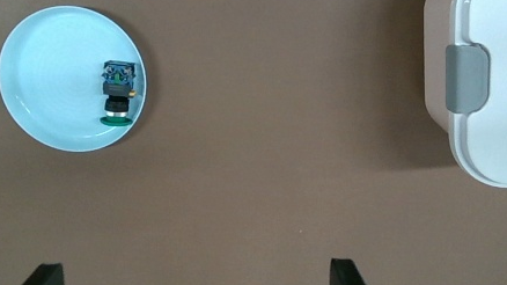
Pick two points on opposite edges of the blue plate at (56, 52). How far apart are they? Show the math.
Actual size ~ 18.4 cm
Edge pixels: (71, 6), (71, 151)
Apparent size = 151 - 6 = 145 px
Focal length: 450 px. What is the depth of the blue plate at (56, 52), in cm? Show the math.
Depth = focal length * actual size / apparent size = 450 * 18.4 / 145 = 57.1 cm
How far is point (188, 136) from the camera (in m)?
0.589
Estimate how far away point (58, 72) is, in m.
0.569
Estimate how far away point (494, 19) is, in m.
0.397
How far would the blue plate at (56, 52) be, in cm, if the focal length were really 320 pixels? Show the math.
Depth = focal length * actual size / apparent size = 320 * 18.4 / 145 = 40.6 cm
